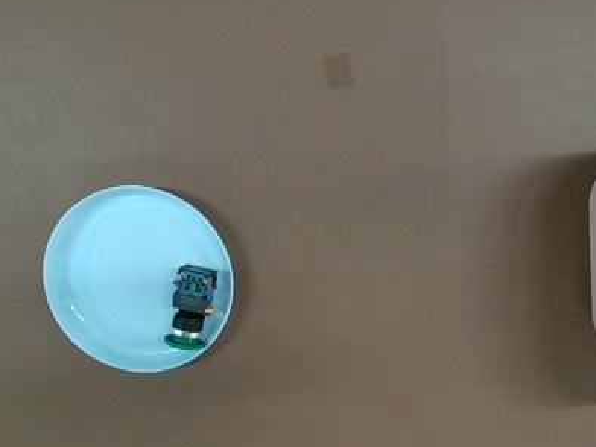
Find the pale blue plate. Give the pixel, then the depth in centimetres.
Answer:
[105, 274], 60.7cm
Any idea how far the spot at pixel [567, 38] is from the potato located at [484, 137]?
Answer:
Not in the image.
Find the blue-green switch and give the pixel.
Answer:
[192, 303]
